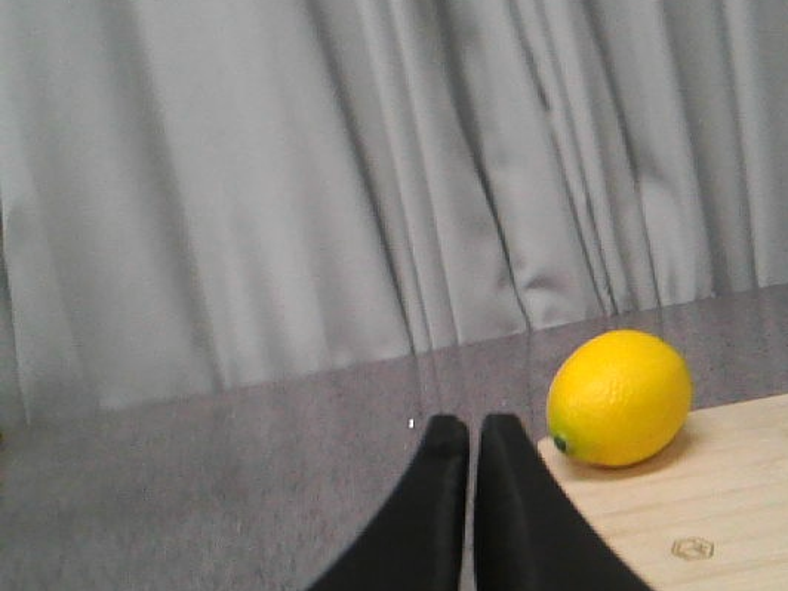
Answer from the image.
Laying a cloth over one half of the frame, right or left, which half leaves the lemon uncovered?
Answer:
left
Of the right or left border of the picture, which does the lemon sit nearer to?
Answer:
right
